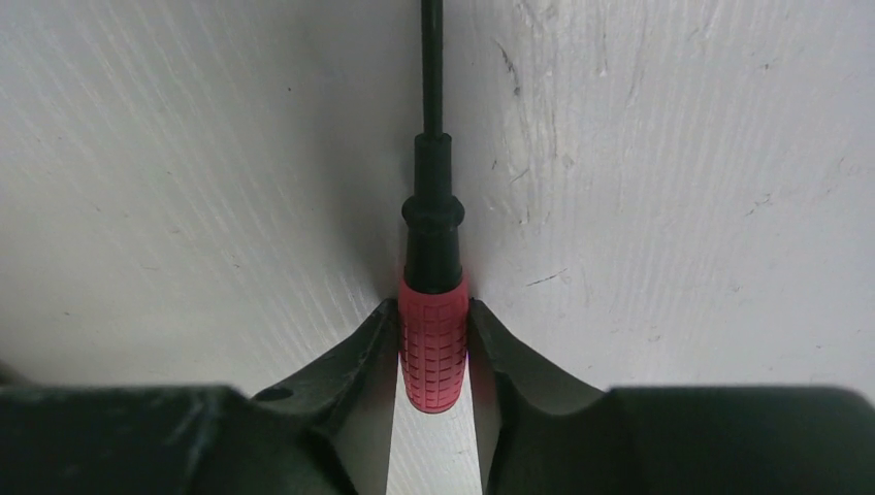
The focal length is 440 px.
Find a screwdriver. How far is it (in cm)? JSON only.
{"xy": [432, 294], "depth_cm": 12.5}
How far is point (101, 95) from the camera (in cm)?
10.2
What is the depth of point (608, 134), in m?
0.113
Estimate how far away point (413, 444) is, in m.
0.212
